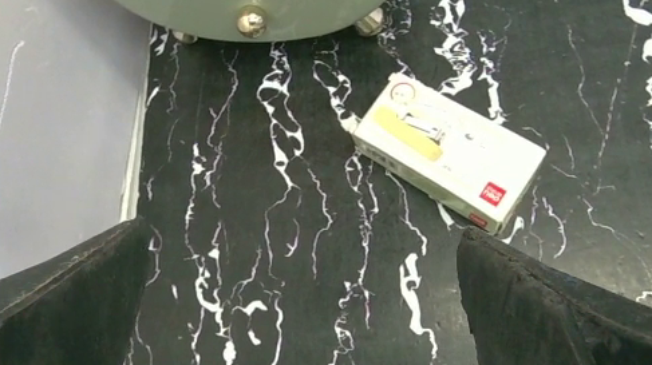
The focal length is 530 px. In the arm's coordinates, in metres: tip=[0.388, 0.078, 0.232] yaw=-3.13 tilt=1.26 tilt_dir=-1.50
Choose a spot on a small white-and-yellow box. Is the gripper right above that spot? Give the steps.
Small white-and-yellow box: pixel (449, 153)
Where the gripper would land: (364, 319)
Offset right in the image ≈ 0.062 m
Offset up in the image ≈ 0.098 m
Image right, in the arm's axes = (cos(yaw), sin(yaw)) = (cos(-3.13), sin(-3.13)) = (-1.000, -0.012)
Image up, in the arm's axes = (-sin(yaw), cos(yaw)) = (0.012, -1.000)
Move = offset right · image right + offset up · image up = 0.062 · (-1.000, -0.012) + 0.098 · (0.012, -1.000) = (-0.061, -0.099) m
Goal = tip + move = (0.388, 0.078) + (-0.061, -0.099) = (0.327, -0.021) m
Length of the move = √((-0.061)² + (-0.099)²) = 0.116 m
Lined up (within 0.02 m)? 0.116 ≥ 0.02, so no
